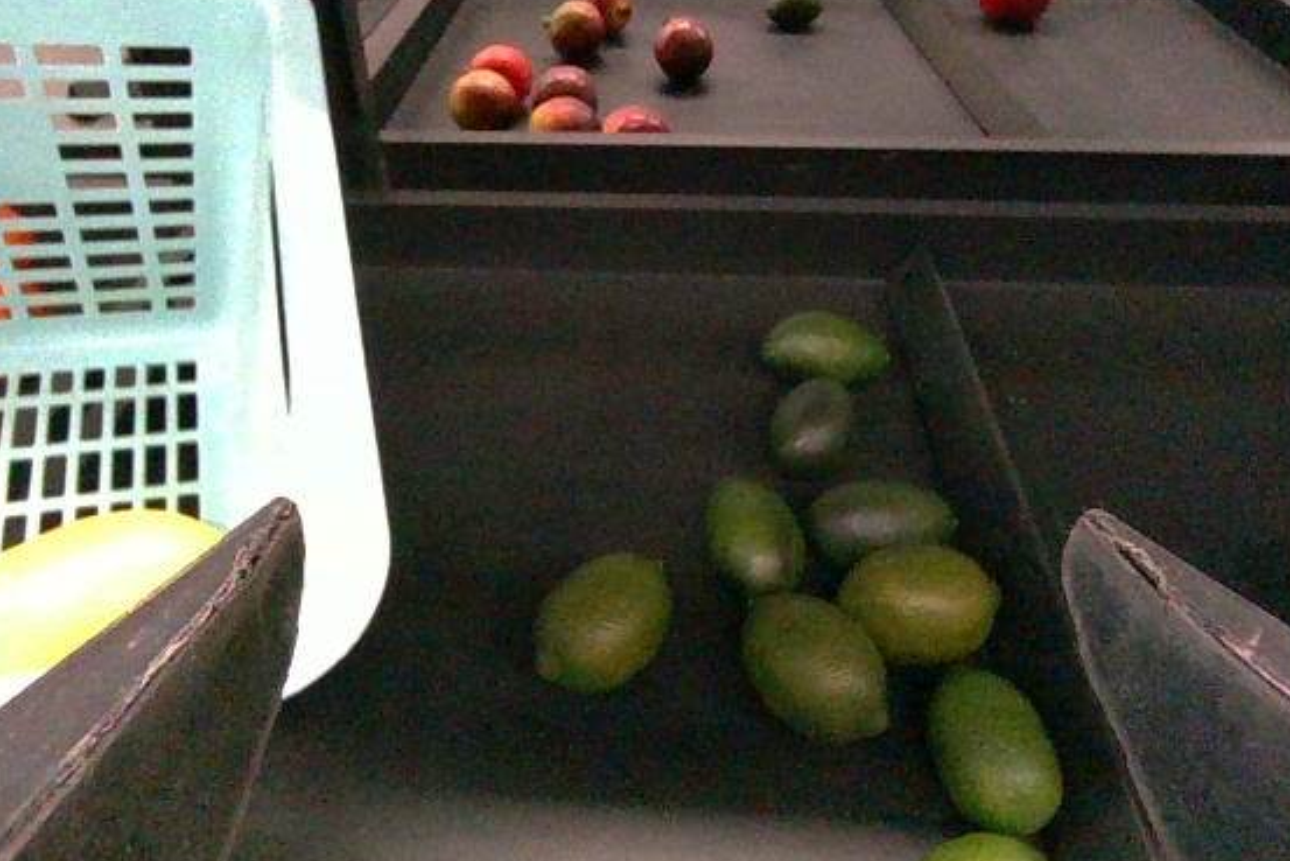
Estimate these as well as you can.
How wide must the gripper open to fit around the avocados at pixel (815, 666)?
Probably around 0.067 m.
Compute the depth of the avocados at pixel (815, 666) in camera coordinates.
The avocados at pixel (815, 666) sits about 0.475 m away.
